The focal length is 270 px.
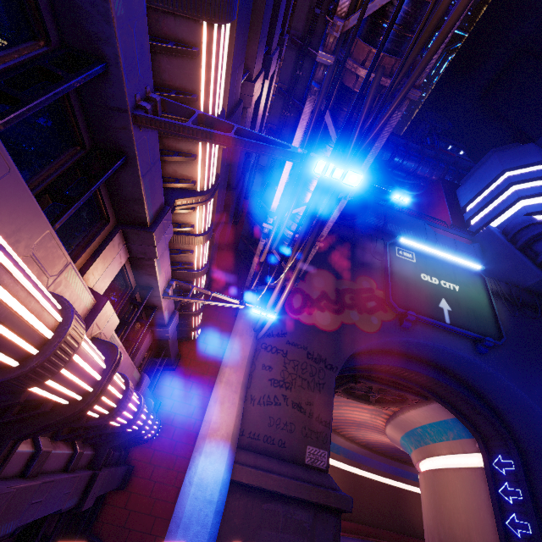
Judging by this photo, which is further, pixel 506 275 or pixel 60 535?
pixel 506 275

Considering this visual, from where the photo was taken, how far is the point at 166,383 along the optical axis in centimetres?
1312

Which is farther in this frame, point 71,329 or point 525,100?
point 525,100

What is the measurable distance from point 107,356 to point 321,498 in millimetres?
10059

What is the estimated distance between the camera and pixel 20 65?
8.23 ft

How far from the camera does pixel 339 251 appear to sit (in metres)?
18.0

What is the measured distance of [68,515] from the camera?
7797 millimetres

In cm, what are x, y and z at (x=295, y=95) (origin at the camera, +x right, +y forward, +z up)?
(91, 1018, 660)

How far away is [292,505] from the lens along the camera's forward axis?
9.77m

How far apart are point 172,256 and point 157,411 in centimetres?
820

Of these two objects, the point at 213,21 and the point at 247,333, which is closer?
the point at 213,21

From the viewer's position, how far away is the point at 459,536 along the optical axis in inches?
757

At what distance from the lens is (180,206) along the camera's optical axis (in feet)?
20.7

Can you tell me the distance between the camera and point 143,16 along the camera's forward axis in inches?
123

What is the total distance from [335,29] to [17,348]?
21.6 feet

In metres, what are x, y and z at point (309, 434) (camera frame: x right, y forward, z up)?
(1.64, 11.56, -6.99)

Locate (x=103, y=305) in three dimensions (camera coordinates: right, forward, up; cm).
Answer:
(-257, 417, -53)

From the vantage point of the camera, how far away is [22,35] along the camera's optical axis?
2619 mm

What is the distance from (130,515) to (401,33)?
1675 cm

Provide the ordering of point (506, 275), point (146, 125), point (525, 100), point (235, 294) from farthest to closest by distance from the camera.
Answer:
point (525, 100)
point (506, 275)
point (235, 294)
point (146, 125)

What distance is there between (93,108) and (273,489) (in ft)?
38.9

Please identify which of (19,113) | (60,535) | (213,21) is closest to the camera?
(19,113)

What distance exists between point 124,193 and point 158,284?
293 cm
